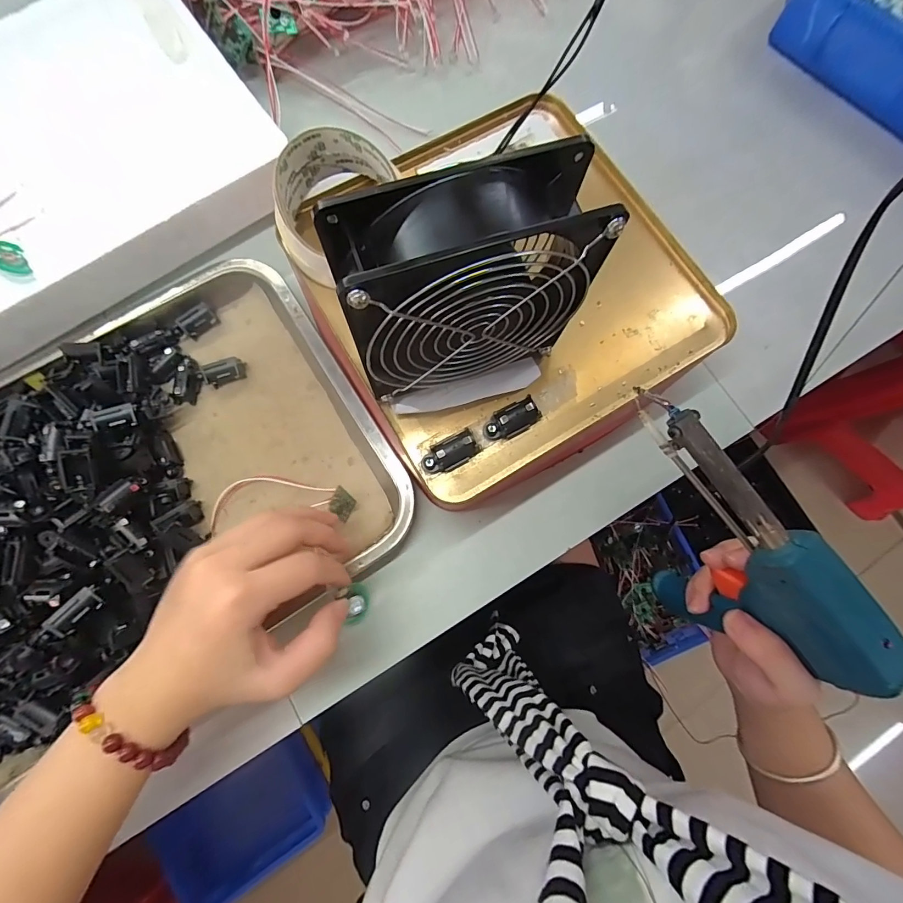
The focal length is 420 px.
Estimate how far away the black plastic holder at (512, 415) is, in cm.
26.0
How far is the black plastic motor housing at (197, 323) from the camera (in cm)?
33.0
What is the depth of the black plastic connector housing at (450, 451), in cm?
25.4
